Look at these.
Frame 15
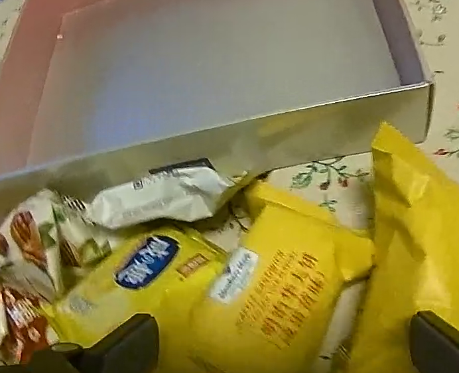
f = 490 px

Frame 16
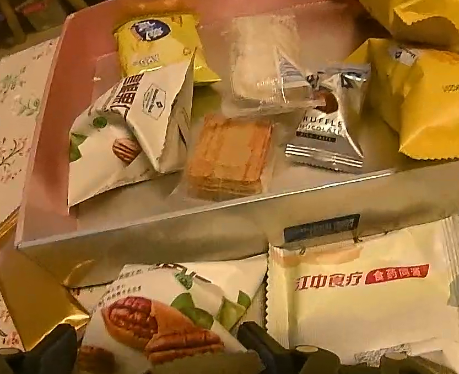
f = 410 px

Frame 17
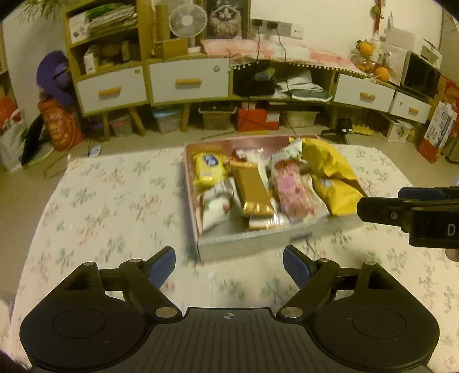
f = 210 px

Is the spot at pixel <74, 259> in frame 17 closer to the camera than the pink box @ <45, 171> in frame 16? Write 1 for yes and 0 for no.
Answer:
0
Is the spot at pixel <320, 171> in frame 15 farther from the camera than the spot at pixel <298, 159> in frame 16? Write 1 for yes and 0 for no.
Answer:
1
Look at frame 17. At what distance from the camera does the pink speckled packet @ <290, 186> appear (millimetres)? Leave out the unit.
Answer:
259
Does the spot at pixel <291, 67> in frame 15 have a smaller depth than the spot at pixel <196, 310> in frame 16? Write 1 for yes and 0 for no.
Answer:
0
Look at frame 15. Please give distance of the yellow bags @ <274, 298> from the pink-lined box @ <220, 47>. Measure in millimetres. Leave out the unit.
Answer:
192
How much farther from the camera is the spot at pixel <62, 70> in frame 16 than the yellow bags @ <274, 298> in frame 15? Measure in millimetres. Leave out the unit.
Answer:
62
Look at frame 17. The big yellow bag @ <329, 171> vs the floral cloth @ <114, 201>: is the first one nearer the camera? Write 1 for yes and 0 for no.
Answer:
1
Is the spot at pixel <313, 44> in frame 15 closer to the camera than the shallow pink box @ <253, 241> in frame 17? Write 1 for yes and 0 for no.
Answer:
0
